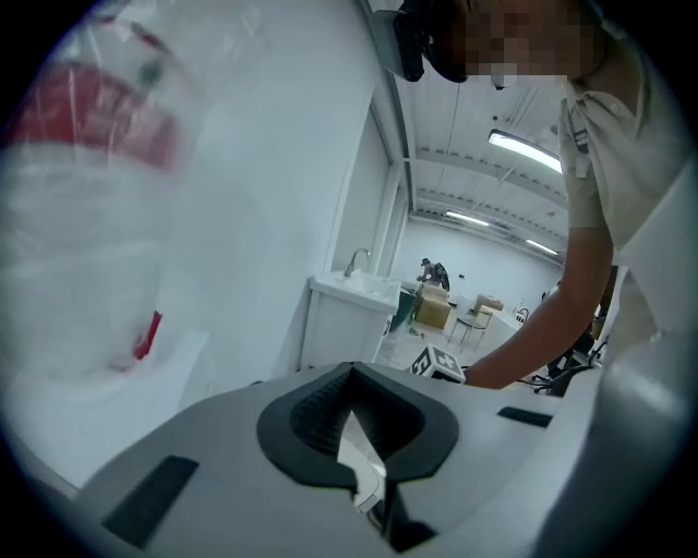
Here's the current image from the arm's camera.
**Question:** How far away from the viewer does the surface at (238, 301) sit in cm?
**Answer:** 55.2 centimeters

**Question:** Estimate the distance that separates the surface at (225, 337) and the surface at (271, 335). Report lengths in cm.
**Answer:** 26.1 centimeters

**Question:** The surface at (271, 335) — depth in cm?
**Answer:** 76.0 centimeters

